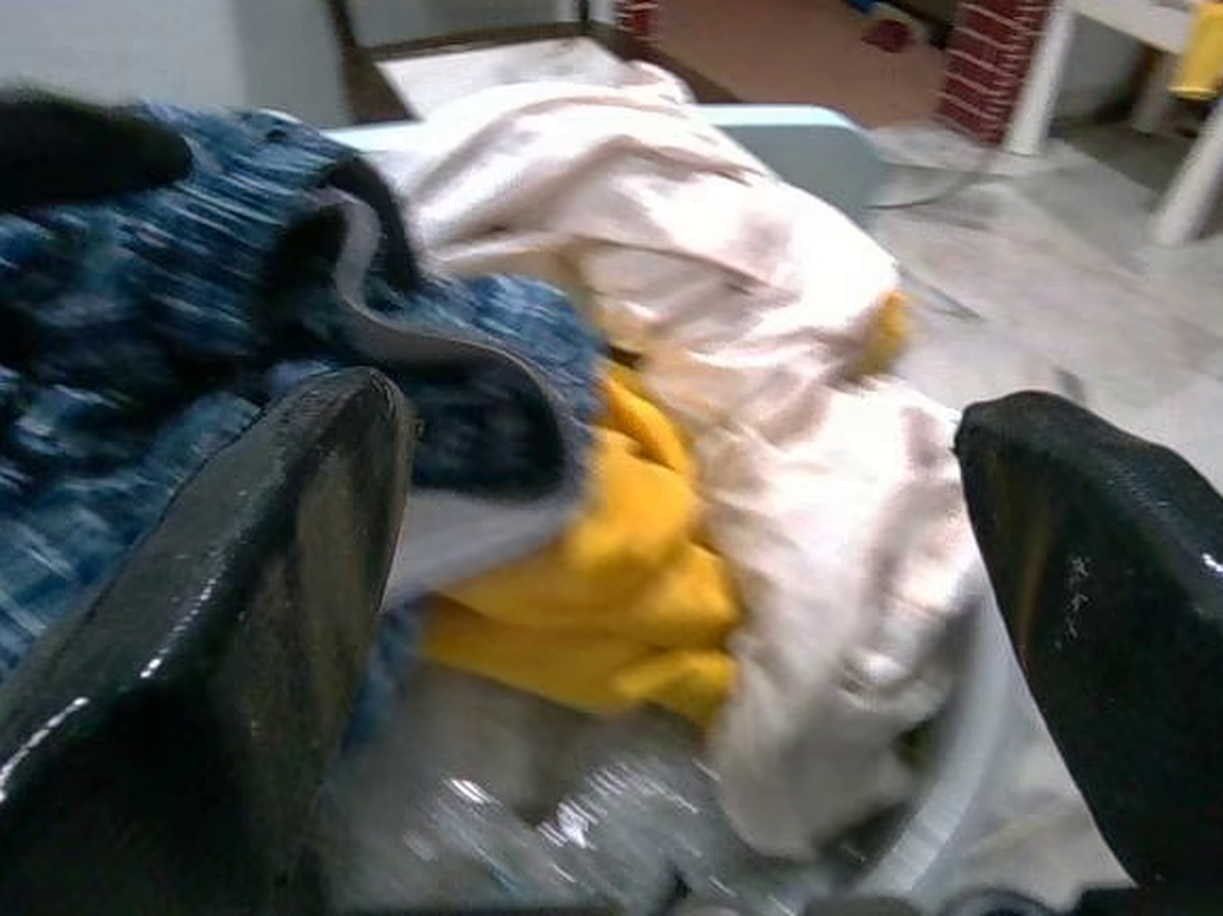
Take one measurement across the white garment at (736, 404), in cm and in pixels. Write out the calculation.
Actual size ≈ 29.1 cm
Opposite edges: (562, 86), (912, 726)
Size in pixels = √((912 − 562)² + (726 − 86)²) = 729 px
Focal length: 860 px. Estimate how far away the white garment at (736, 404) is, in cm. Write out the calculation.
Depth = focal length × actual size ÷ size in pixels = 860 × 29.1 ÷ 729 = 34.3 cm
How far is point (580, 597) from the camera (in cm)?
24.0
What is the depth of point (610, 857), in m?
0.244
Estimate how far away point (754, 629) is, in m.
0.281
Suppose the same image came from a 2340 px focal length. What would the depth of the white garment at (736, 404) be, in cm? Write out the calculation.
Depth = focal length × actual size ÷ size in pixels = 2340 × 29.1 ÷ 729 = 93.4 cm
